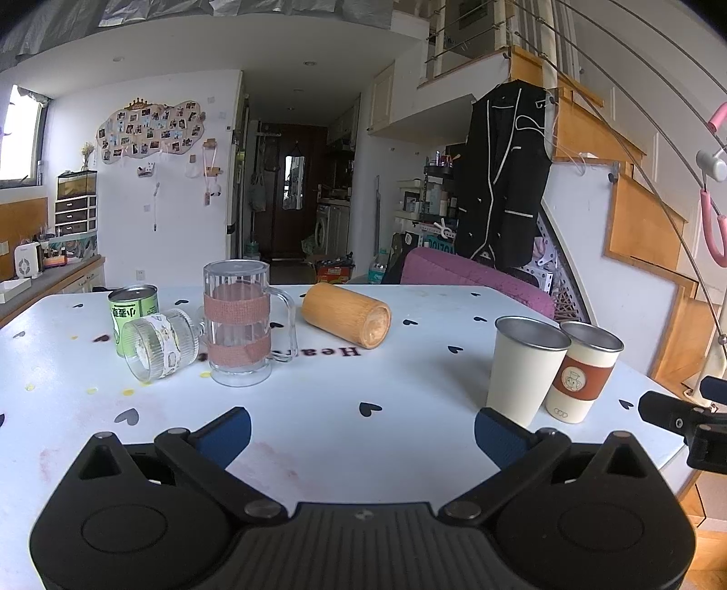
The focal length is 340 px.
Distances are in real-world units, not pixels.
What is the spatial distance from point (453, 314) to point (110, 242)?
267.0 cm

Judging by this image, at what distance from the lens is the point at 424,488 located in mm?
246

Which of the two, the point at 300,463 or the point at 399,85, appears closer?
the point at 300,463

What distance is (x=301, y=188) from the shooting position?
4260 mm

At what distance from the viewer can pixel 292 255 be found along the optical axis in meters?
4.539

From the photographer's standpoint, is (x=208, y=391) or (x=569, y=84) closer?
(x=208, y=391)

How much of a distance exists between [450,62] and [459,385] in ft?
5.643

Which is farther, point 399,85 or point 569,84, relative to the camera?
point 399,85

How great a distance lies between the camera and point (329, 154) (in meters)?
4.049

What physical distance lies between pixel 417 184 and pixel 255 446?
1.935 m

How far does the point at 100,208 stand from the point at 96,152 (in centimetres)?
46.9

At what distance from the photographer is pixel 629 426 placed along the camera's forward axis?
319mm

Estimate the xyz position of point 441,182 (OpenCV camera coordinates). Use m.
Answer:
(0.422, -0.788, 1.652)

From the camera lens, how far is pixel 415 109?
1.546 meters

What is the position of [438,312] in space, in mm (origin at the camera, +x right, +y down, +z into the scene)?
(152, -35, 661)

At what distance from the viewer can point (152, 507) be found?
5.0 centimetres

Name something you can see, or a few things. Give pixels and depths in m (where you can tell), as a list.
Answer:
- patterned band (159, 344)
- green tin can (132, 311)
- white heart-printed desk (318, 409): 0.339 m
- cylindrical wooden cup (348, 314): 0.466 m

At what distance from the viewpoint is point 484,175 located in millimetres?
1043
